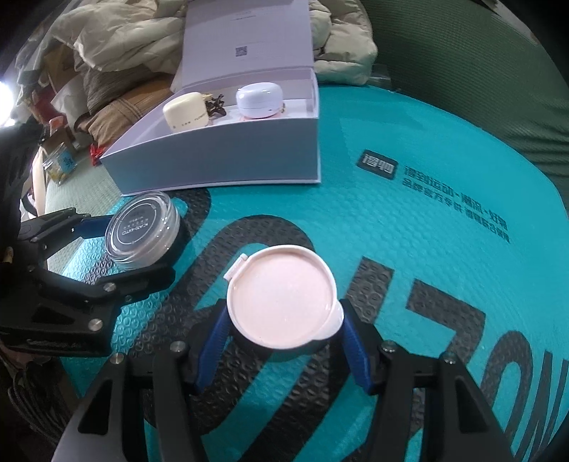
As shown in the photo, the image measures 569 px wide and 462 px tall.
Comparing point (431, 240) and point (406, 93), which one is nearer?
point (431, 240)

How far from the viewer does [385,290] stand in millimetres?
123

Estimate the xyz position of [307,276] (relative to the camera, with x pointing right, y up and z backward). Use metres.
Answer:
(0.012, -0.024, -0.114)

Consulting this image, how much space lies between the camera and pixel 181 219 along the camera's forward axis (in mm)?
163

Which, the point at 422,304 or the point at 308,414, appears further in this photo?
the point at 422,304

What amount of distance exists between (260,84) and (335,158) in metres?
0.117

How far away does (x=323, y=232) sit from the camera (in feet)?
0.500

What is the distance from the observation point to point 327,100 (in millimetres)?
304

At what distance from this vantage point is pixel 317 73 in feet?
1.099

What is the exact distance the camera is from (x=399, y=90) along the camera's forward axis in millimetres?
363

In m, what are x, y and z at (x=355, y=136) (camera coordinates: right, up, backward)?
(0.081, 0.110, -0.228)

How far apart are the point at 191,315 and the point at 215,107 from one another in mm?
285

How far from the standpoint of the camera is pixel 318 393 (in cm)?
9.2

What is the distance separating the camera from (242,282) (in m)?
0.114

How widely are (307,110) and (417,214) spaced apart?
20.8cm

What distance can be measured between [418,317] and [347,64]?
42.8 centimetres

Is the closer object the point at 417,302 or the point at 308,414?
the point at 308,414
